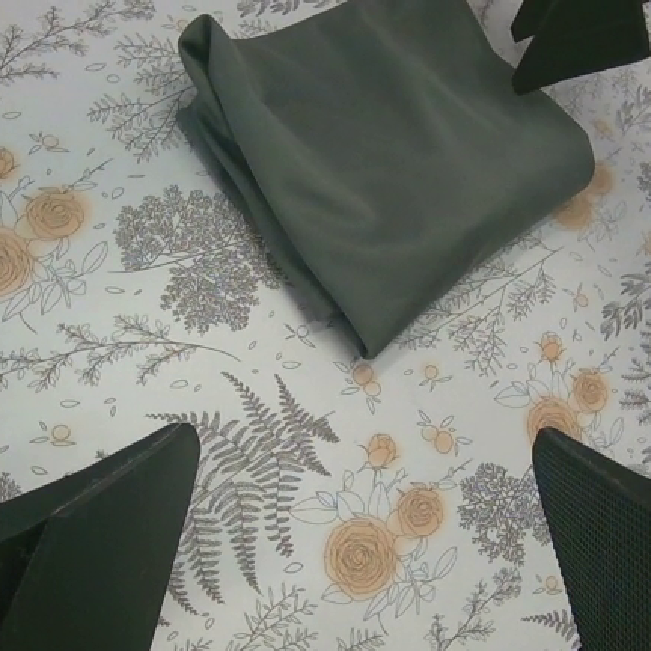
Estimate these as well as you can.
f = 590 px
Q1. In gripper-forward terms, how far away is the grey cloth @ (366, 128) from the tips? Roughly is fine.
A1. 25cm

